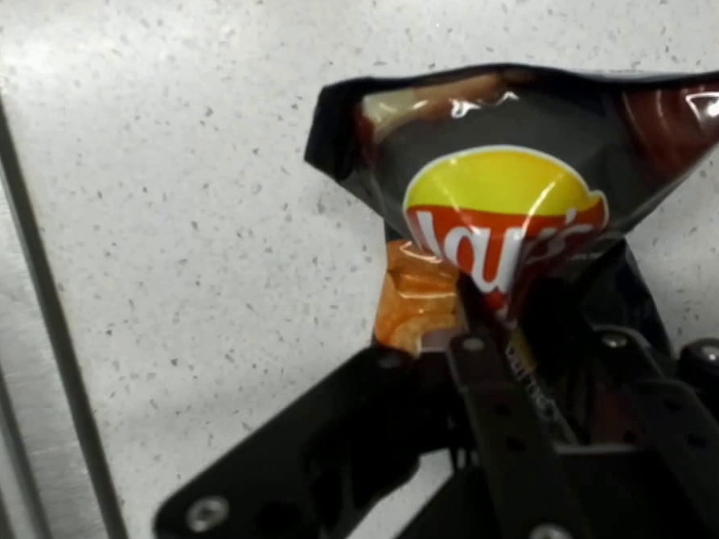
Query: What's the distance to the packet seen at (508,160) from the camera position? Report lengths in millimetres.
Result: about 134 millimetres
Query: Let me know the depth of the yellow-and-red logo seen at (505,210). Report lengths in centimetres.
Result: about 13.3 centimetres
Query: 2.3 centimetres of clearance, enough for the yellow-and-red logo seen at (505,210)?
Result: no
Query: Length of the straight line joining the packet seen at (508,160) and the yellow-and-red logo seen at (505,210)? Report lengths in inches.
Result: about 0.5 inches
